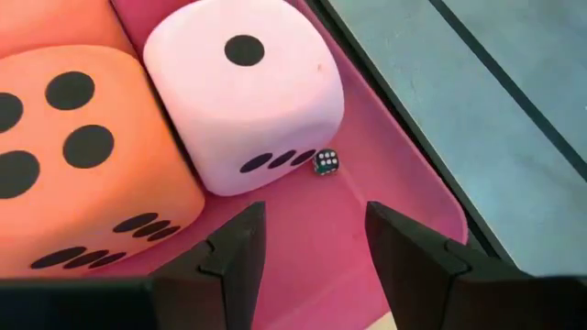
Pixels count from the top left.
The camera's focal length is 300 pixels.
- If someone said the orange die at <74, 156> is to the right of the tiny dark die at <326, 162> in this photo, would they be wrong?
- Yes
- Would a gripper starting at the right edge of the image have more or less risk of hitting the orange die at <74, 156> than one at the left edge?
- Less
